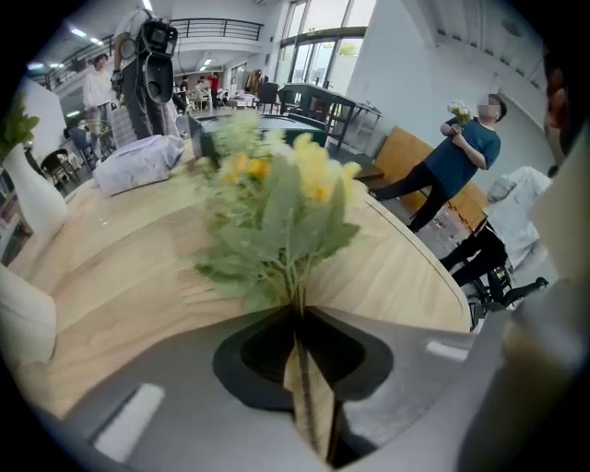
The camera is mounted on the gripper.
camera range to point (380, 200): 5.0 ft
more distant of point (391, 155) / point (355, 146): point (355, 146)
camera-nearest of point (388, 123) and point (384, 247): point (384, 247)
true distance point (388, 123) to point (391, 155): 2.0 ft
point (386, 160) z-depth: 6.4 ft
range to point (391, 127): 5.6 ft
